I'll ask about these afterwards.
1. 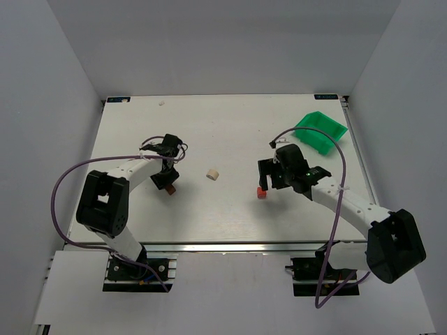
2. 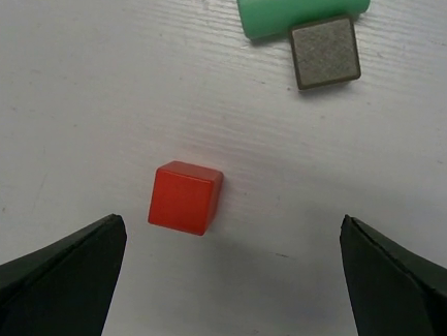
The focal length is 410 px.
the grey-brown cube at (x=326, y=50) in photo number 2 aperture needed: 3 cm.
